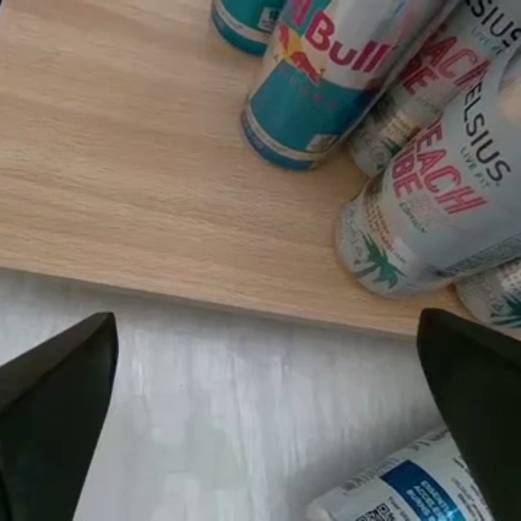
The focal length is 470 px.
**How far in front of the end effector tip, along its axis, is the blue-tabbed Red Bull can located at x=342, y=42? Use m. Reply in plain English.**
The remaining forward travel before the fingers are even with the blue-tabbed Red Bull can located at x=342, y=42 is 0.077 m.

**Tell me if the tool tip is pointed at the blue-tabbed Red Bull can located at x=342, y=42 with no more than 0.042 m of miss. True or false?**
false

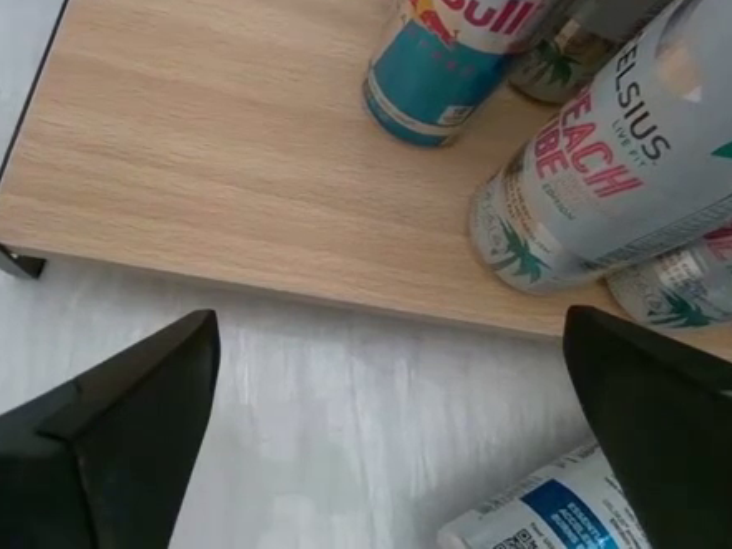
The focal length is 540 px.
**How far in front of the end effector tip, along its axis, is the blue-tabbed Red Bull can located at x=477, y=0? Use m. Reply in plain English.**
The remaining forward travel before the fingers are even with the blue-tabbed Red Bull can located at x=477, y=0 is 0.077 m.

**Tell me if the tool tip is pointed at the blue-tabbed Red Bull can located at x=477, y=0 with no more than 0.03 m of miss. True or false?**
false

